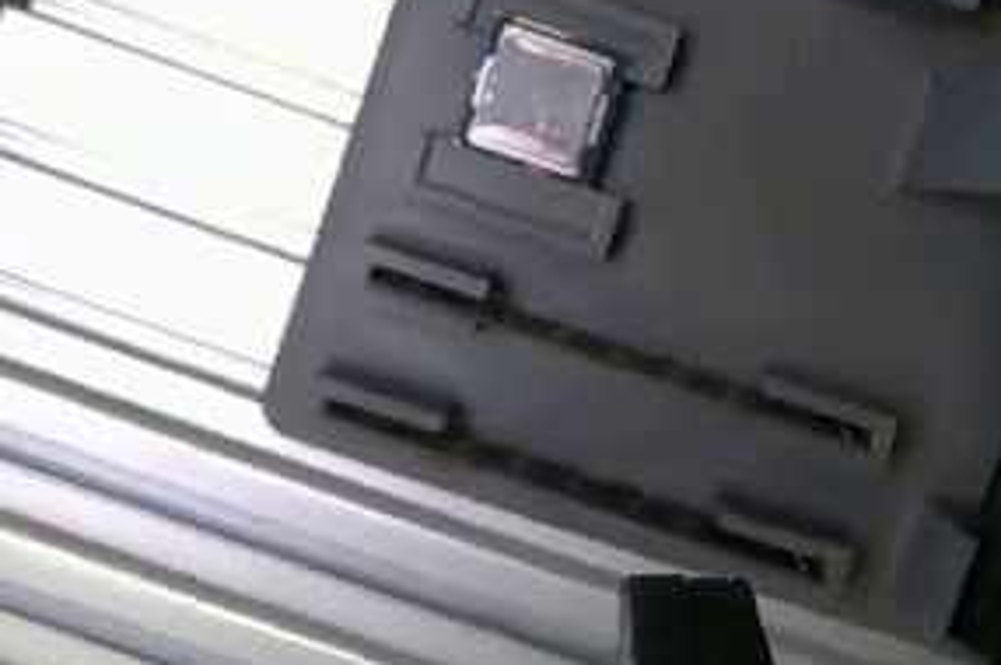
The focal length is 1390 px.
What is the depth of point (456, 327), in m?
0.360
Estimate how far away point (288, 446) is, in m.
0.376
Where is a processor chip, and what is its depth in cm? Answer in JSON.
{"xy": [544, 92], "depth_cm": 35.7}
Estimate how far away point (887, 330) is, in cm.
37.0
